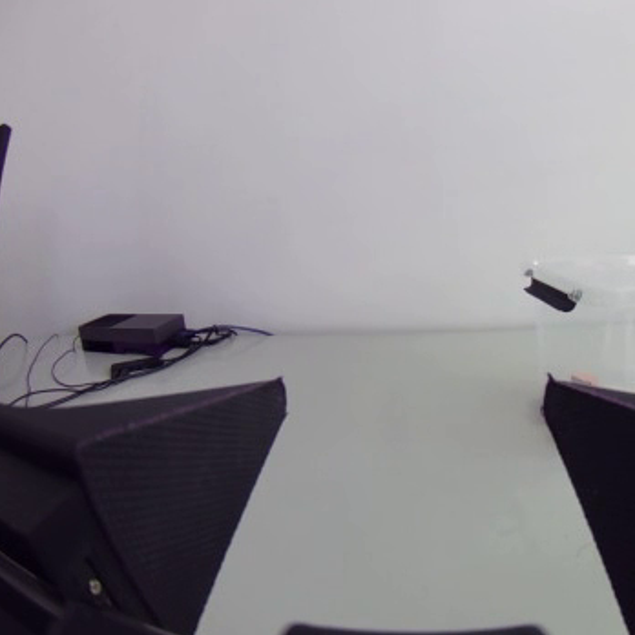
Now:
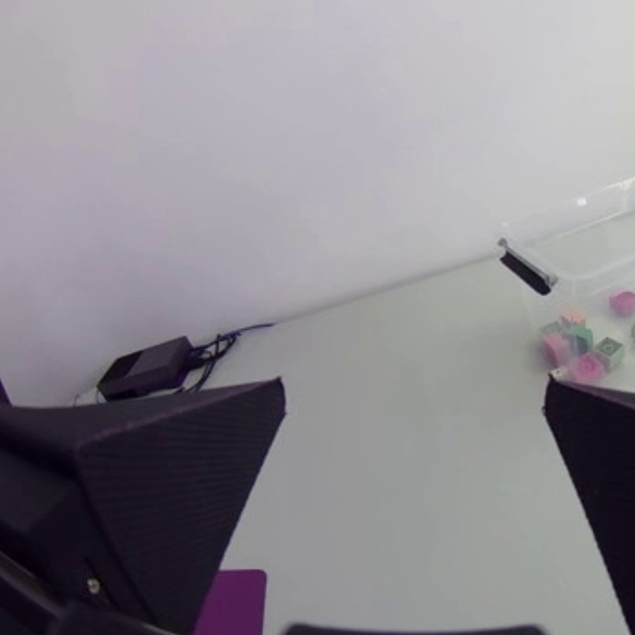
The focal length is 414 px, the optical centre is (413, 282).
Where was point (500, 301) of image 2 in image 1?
[508, 362]
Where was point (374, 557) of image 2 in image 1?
[294, 555]
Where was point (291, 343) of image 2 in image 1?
[290, 354]
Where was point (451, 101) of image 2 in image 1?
[506, 163]
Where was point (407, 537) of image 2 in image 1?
[341, 545]
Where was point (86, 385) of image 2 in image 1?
[69, 328]
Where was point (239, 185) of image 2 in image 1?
[286, 185]
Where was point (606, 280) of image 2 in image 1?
[632, 299]
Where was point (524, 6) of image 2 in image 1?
[592, 92]
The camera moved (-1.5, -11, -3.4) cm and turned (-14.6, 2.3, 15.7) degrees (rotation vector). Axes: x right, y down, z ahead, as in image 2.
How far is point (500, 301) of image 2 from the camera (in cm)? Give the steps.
In image 1: (508, 362)
Lens distortion: small
Without the rotation = (508, 362) rotated by (14.6, -2.3, -15.7) degrees = (493, 231)
Disparity in y = 231 - 301 = -70 px
Pixels from centre = 231 - 282 = -51 px
Depth = (focal length * move down - pixels from centre * move ahead) / disparity = (414 * (-11) - (-51) * (-3.4)) / (-70) = (-4554 - 173.4) / (-70) = -4727.4 / (-70) = 67.5 cm
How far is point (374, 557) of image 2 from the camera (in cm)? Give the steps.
In image 1: (294, 555)
Lens distortion: too large to triangulate
Estimated depth ~ 34.0 cm
